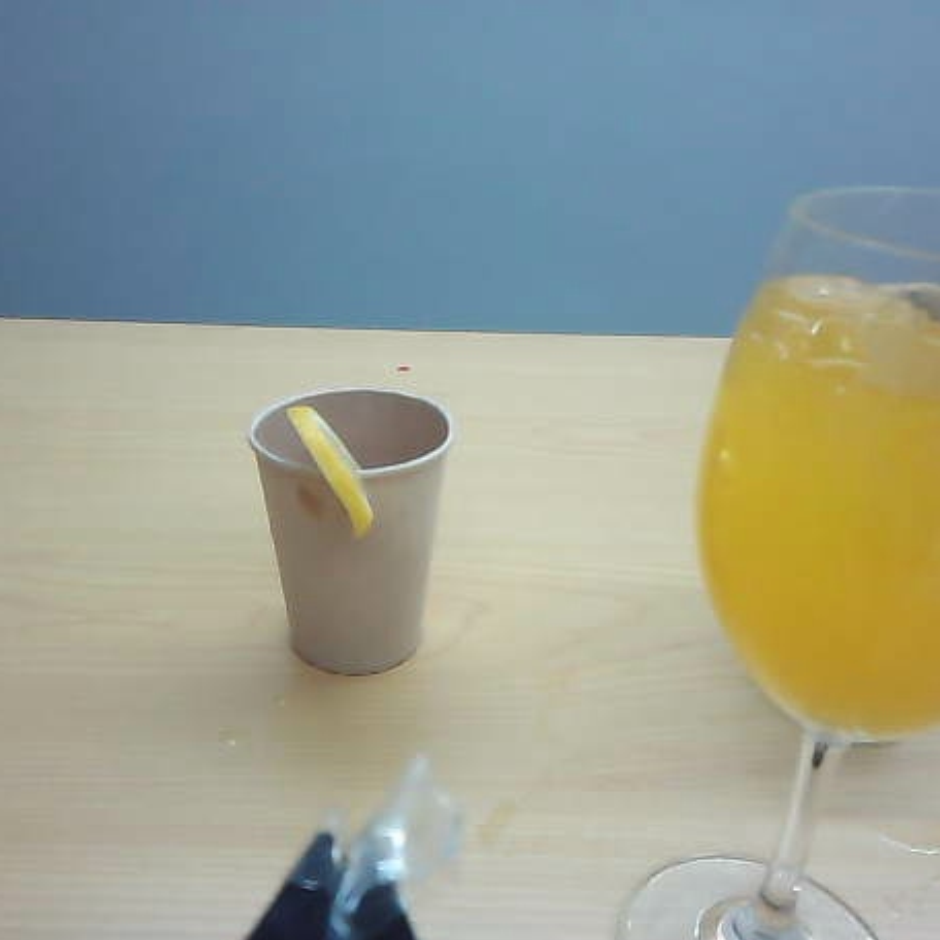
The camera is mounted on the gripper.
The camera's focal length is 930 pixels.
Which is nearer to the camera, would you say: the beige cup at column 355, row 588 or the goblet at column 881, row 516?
The goblet is the nearer one.

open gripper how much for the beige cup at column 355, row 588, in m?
My estimate is 0.059 m.

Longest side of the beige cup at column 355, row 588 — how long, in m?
It measures roughly 0.109 m.

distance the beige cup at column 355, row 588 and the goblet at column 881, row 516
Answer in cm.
20.9 cm or so.

